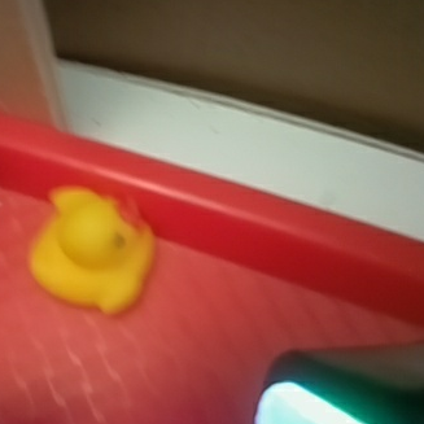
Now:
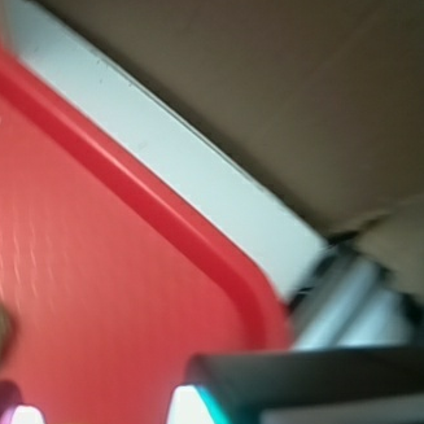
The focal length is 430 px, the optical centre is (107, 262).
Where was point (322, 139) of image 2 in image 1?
out of view
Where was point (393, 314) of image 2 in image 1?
out of view
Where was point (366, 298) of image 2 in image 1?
out of view
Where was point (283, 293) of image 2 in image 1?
out of view
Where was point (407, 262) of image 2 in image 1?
out of view
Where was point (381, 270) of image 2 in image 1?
out of view
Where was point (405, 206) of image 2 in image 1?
out of view
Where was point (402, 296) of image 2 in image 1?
out of view
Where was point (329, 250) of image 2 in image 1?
out of view
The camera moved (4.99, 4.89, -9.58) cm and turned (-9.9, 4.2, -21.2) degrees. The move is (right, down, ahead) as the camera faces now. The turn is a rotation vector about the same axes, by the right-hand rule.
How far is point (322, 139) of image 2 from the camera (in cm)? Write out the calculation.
Same point in image 1: out of view, so can't triangulate
Depth by eye ≈ 19.4 cm
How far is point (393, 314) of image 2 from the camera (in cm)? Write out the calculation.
Same point in image 1: out of view, so can't triangulate
Depth by eye ≈ 22.0 cm
